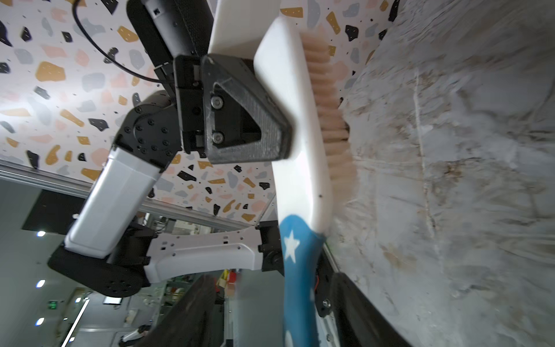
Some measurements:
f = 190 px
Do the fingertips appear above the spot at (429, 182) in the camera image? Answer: no
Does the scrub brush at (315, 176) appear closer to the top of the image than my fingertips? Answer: yes
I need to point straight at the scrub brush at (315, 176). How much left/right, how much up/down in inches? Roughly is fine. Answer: right: 1 in / up: 2 in
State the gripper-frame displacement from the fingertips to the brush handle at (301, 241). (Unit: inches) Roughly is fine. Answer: right: 0 in / up: 1 in / back: 0 in
